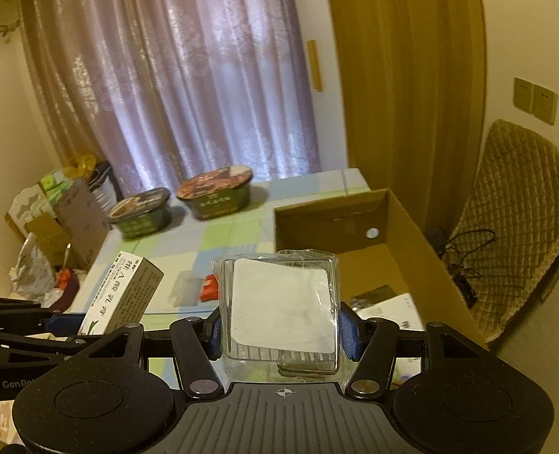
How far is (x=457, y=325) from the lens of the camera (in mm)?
266

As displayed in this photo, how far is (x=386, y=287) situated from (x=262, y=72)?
4.365 feet

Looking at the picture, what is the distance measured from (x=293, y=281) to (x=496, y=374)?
103 mm

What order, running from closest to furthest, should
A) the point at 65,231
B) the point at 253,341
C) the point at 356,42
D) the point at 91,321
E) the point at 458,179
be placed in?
the point at 253,341 < the point at 91,321 < the point at 356,42 < the point at 458,179 < the point at 65,231

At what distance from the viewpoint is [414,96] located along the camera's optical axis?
0.670 meters

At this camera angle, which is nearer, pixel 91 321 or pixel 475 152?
pixel 91 321

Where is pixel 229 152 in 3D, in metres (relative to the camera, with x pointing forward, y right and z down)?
(1.620, -0.305, -0.455)

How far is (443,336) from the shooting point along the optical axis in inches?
2.96

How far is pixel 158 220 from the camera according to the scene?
697 mm

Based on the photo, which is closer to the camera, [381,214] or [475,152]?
[381,214]

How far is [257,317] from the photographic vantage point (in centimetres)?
12.5

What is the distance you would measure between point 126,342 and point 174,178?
166.8cm

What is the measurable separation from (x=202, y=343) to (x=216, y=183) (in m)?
0.629

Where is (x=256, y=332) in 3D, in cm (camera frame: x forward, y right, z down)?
(12.1, -1.1, 4.9)

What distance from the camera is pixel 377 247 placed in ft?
1.744

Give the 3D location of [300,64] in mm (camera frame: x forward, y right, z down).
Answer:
(1301, 111, -884)

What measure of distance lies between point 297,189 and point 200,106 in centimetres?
101.6

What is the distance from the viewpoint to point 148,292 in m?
0.192

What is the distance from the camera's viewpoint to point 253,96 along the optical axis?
4.653ft

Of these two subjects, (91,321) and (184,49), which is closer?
(91,321)

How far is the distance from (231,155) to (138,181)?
635 millimetres

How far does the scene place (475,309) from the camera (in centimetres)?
68.3

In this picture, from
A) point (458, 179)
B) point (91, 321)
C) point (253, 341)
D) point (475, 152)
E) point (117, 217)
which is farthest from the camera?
point (458, 179)
